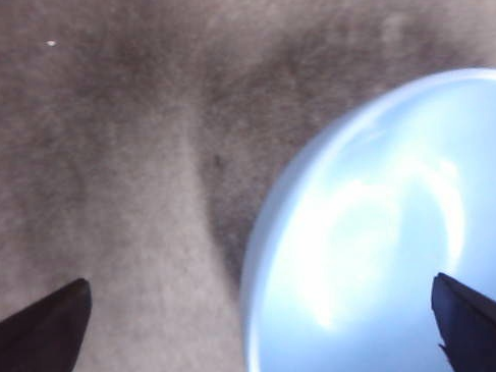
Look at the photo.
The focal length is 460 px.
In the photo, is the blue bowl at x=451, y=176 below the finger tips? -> No
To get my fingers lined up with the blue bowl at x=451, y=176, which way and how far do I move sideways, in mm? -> Right by 73mm
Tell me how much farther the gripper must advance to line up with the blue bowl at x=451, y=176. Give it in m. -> About 0.066m
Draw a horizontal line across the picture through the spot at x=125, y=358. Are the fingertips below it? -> No
